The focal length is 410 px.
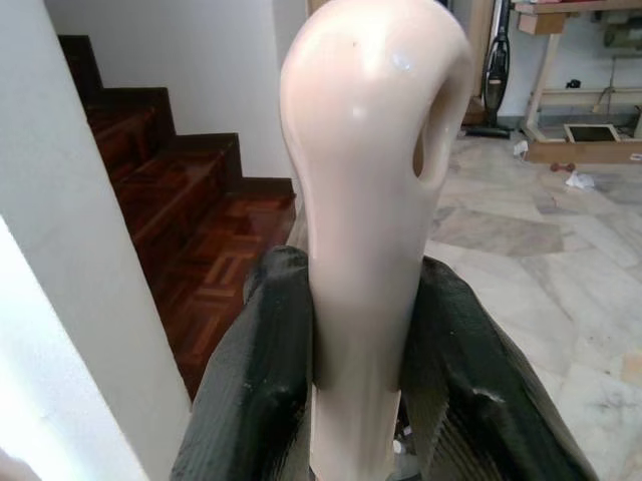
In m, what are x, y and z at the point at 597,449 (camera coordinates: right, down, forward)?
(0.553, 0.432, 0.829)

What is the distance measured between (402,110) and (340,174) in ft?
0.042

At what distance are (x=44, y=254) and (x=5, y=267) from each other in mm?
34

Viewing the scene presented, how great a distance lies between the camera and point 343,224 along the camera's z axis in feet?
0.210

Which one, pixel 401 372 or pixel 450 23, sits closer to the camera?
pixel 450 23

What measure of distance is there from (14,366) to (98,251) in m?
0.173

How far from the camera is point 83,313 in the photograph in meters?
0.467

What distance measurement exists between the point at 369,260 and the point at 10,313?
513mm

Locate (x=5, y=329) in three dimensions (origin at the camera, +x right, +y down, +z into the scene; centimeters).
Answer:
(-35.8, 10.2, 45.3)

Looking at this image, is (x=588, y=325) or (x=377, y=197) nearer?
(x=377, y=197)

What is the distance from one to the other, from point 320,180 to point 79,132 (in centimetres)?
49.4

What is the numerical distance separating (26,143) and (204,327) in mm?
577

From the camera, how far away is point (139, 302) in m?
0.564

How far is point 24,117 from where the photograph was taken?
395 millimetres

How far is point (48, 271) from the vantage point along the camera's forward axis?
421mm

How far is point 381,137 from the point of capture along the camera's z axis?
0.058 metres

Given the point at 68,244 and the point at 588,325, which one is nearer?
the point at 68,244

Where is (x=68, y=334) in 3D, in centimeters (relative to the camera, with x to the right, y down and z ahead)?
(-28.3, 10.6, 44.5)

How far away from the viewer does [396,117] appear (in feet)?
0.191

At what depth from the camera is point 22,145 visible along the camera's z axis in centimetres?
39.3

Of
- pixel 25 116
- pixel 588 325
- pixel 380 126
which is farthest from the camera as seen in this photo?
pixel 588 325

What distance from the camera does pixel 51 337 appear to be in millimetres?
447

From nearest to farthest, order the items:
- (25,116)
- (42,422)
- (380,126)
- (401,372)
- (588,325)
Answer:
(380,126)
(401,372)
(25,116)
(42,422)
(588,325)
